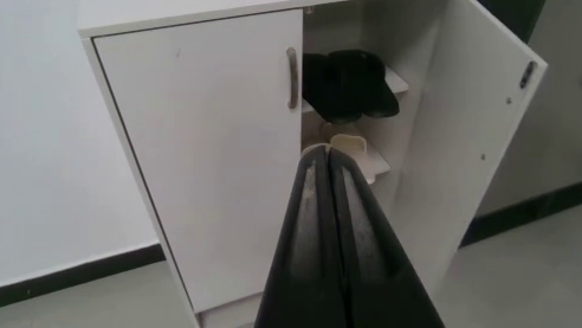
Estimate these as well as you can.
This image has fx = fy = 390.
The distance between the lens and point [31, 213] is 96.6 centimetres.
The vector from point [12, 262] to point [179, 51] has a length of 90.4 centimetres.
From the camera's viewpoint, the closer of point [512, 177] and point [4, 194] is point [4, 194].
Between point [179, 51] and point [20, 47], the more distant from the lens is point [20, 47].
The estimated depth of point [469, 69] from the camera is 63.4 centimetres.
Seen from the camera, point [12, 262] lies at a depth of 104.1 centimetres.
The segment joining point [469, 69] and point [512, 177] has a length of 56.5 centimetres.
